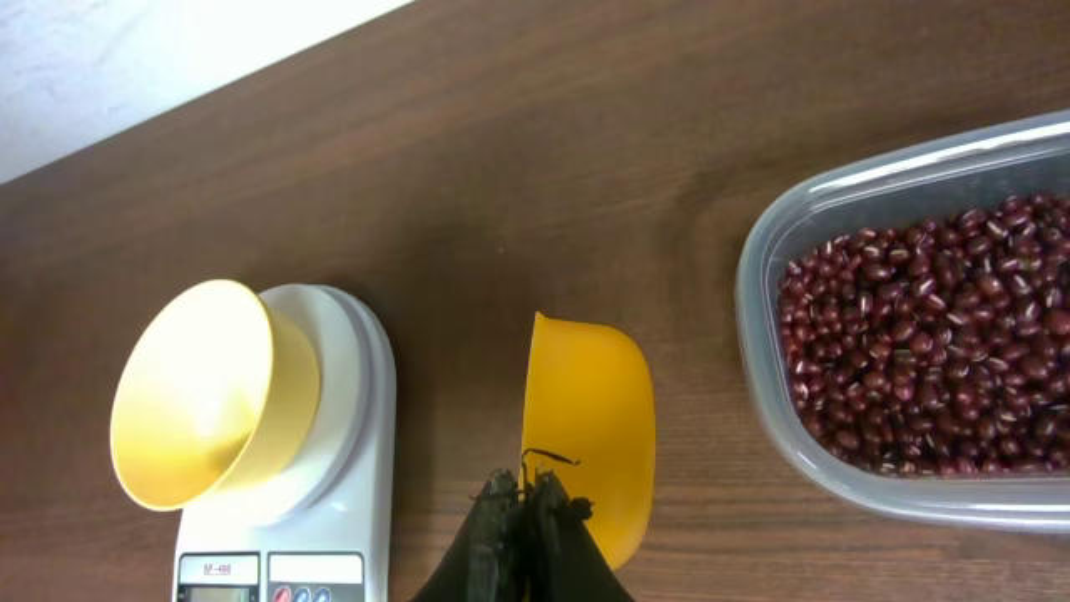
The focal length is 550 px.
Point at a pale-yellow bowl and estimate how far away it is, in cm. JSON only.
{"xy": [218, 395], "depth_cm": 32.9}
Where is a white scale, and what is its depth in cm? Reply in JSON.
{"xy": [285, 540], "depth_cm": 29.9}
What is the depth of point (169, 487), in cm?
28.3
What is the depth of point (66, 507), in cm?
42.5
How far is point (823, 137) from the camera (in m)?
0.275
